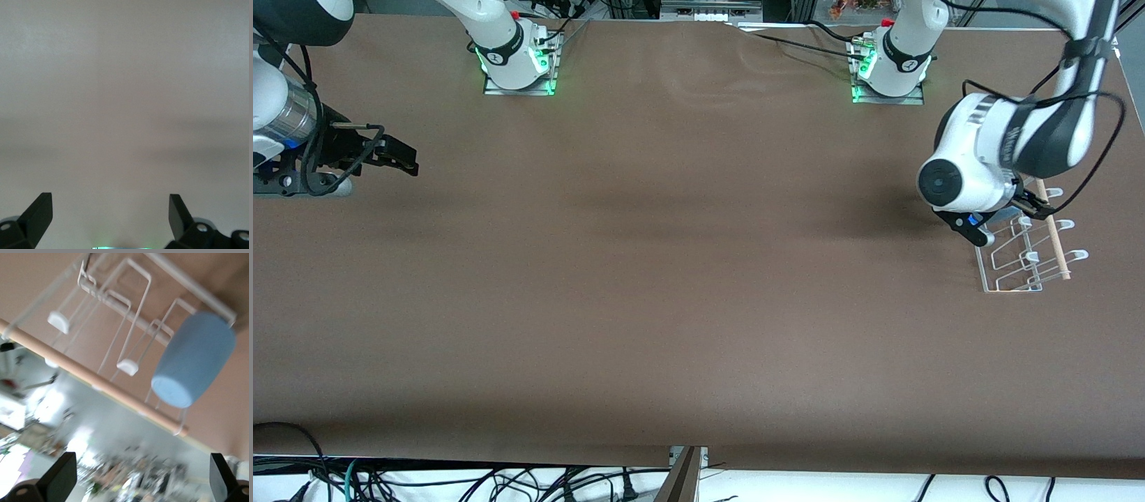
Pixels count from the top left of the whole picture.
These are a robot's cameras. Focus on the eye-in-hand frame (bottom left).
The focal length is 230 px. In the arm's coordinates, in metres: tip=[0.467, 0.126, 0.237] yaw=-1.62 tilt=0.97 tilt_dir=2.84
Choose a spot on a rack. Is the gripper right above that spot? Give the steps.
Rack: at (122, 316)
Going straight down, the gripper lands at: (212, 267)
Gap right in the picture ≈ -0.141 m
Gap up in the picture ≈ -0.123 m
Picture right, in the arm's axes = (cos(yaw), sin(yaw)) = (cos(-1.62), sin(-1.62)) = (-0.049, -0.999)
Picture up, in the arm's axes = (-sin(yaw), cos(yaw)) = (0.999, -0.049)
Move = gap right × picture right + gap up × picture up = -0.141 × (-0.049, -0.999) + (-0.123) × (0.999, -0.049) = (-0.116, 0.147) m
Target = tip + move = (0.467, 0.126) + (-0.116, 0.147) = (0.351, 0.273) m
Distance to move = √((-0.116)² + 0.147²) = 0.187 m
Lined up (within 0.02 m)? 0.187 ≥ 0.02, so no
